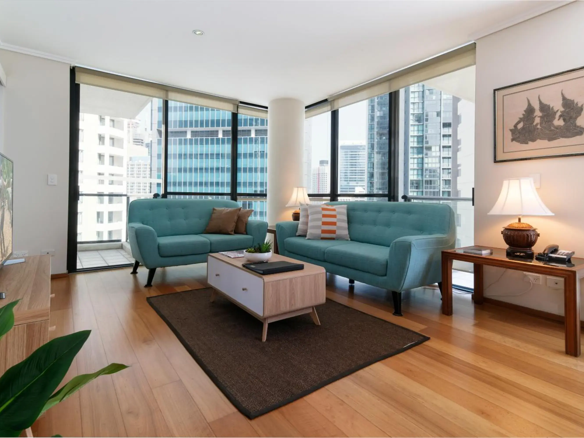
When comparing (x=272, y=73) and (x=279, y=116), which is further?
(x=279, y=116)

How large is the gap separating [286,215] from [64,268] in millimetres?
2747

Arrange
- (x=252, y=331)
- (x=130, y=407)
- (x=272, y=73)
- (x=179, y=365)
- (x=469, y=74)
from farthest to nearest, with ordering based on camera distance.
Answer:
1. (x=272, y=73)
2. (x=469, y=74)
3. (x=252, y=331)
4. (x=179, y=365)
5. (x=130, y=407)

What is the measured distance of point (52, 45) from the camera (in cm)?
329

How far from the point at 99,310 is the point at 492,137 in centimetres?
349

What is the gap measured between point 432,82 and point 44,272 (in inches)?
151

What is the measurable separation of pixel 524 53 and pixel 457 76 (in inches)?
32.8

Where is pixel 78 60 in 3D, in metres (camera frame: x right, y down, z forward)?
(-2.28, -1.70, 3.60)

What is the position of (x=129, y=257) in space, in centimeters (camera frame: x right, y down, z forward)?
(-216, 51, 445)

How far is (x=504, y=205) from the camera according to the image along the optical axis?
7.77 feet

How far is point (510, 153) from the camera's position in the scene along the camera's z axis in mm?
2683

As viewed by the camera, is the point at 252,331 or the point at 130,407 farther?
the point at 252,331

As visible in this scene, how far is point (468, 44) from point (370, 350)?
115 inches

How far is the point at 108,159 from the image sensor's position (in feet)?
13.8

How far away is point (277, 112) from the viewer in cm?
483

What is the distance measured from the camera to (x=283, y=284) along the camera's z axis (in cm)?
210

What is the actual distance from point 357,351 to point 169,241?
87.0 inches

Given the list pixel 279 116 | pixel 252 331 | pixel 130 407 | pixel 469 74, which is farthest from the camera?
pixel 279 116

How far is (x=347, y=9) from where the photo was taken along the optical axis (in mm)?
2613

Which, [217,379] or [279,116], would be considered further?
[279,116]

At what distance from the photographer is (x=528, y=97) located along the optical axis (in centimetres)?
256

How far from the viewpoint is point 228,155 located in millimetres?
5075

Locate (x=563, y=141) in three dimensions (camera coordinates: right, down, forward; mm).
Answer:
(1980, -568, 2395)
